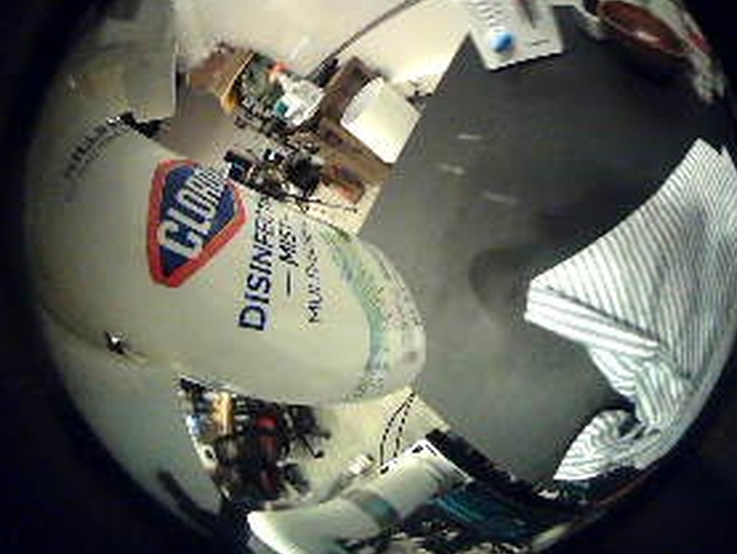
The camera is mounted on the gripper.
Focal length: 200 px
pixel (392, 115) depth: 66.6 centimetres
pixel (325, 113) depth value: 76.2 centimetres
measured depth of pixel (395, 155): 83.7 centimetres
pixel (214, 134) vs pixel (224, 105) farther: pixel (214, 134)
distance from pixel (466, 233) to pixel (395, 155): 78.3 centimetres
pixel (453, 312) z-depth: 25.8 centimetres
